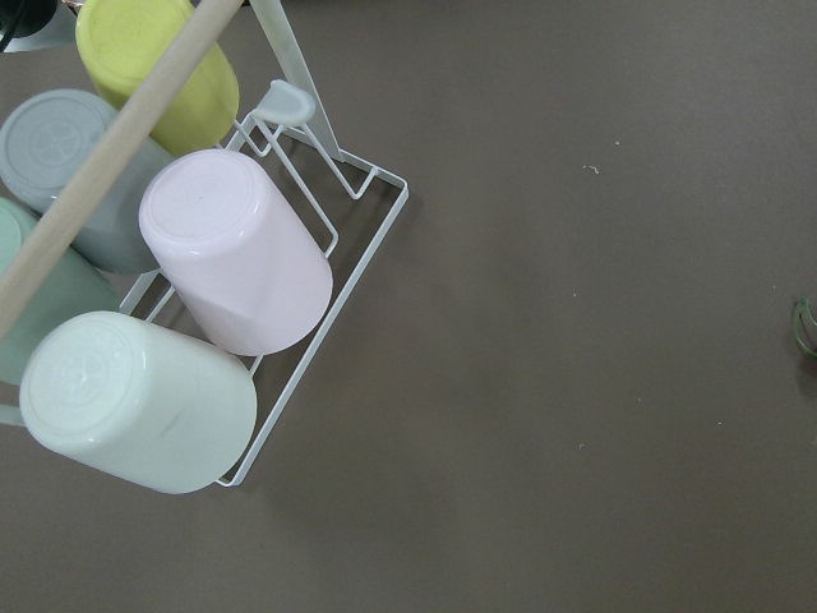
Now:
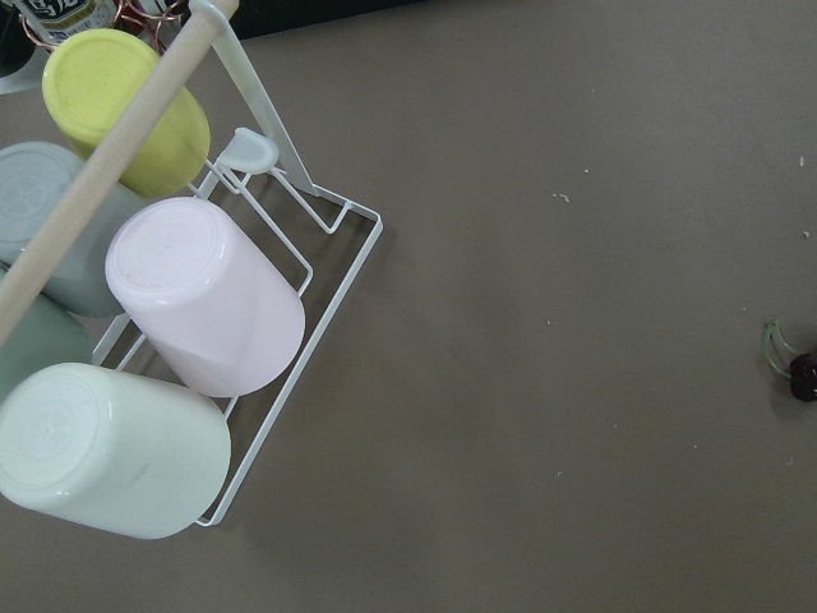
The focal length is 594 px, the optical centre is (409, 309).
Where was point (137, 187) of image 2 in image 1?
[167, 142]
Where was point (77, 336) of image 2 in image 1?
[104, 292]
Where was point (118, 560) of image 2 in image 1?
[138, 517]
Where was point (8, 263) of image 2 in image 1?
[39, 212]
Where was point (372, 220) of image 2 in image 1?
[398, 187]
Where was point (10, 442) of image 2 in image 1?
[43, 388]
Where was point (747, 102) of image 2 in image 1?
[784, 77]
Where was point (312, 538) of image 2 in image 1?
[331, 501]
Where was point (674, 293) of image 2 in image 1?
[703, 268]
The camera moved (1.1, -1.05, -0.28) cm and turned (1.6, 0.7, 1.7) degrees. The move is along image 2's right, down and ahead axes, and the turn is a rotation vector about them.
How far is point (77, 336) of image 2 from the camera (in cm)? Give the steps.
Match in image 1: (104, 292)
Lens distortion: small
Without the rotation = (104, 292) rotated by (-1.6, -0.7, -1.7) degrees = (95, 318)
Disparity in x = 95 - 77 = 18 px
Pixels from centre = 95 - 409 = -314 px
Depth = (focal length * move right - pixels from centre * move ahead) / disparity = (594 * 1.1 - (-314) * (-0.28)) / 18 = (653.4 - 87.92) / 18 = 565.48 / 18 = 31.4 cm
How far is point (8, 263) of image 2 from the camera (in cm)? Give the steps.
Match in image 1: (39, 212)
Lens distortion: small
Without the rotation = (39, 212) rotated by (-1.6, -0.7, -1.7) degrees = (28, 239)
Disparity in y = 239 - 263 = -24 px
Pixels from centre = 239 - 309 = -70 px
Depth = (focal length * move down - pixels from centre * move ahead) / disparity = (594 * (-1.05) - (-70) * (-0.28)) / (-24) = (-623.7 - 19.6) / (-24) = -643.3 / (-24) = 26.8 cm
